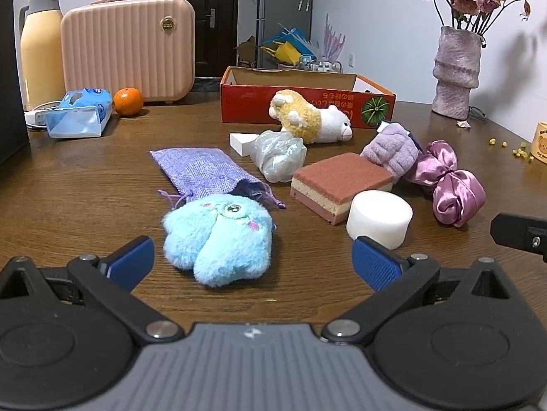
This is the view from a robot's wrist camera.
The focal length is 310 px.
> If I drag the pink satin scrunchie straight toward the purple cloth pouch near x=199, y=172, which way does it move in the image, right or left? Return JSON.
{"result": "left"}
> A pointer held at the pink satin scrunchie should indicate the purple cloth pouch. Which way in the image does it aim horizontally, left or right? Return JSON.
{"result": "left"}
